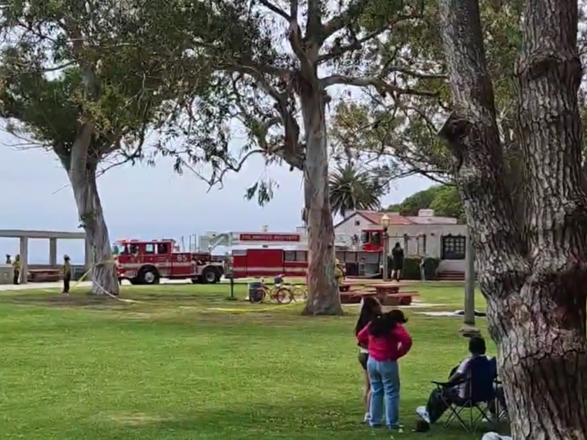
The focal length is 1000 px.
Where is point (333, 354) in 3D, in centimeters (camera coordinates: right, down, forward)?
(64, 216, 1604)

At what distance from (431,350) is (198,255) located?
32364mm

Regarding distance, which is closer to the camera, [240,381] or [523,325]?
[523,325]

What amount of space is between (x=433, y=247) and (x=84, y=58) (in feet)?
126

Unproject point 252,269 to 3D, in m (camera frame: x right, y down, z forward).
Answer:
(-1.96, 2.36, 47.71)

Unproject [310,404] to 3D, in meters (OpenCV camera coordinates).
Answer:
(0.19, 2.02, 10.97)

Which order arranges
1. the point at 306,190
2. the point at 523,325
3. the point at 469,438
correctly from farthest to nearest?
the point at 306,190 > the point at 469,438 > the point at 523,325

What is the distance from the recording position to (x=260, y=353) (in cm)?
1616

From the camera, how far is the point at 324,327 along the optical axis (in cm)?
2123

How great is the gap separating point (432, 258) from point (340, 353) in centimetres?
3937

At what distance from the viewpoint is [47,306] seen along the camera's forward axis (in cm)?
2873

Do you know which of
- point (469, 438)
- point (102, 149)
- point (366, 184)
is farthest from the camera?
point (366, 184)

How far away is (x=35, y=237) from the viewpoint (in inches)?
1963

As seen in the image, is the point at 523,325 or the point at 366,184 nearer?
the point at 523,325

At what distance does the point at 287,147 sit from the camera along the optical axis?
2686 cm

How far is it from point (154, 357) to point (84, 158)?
20.9m

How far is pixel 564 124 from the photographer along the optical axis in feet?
19.4

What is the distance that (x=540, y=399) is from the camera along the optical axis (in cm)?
562

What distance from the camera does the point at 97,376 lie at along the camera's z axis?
1322 cm

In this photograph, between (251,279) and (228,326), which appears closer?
(228,326)

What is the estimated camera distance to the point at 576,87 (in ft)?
19.8

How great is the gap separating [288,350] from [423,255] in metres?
40.3

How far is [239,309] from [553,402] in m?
22.2
